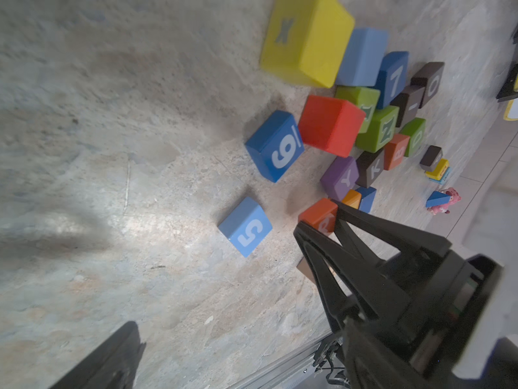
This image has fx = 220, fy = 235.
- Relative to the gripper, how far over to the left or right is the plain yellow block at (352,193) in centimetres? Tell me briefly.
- About 11.0 cm right, I think.
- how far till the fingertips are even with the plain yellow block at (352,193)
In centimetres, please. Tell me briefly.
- Approx. 13.6 cm.
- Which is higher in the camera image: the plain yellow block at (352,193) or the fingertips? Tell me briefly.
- The plain yellow block at (352,193) is higher in the camera image.
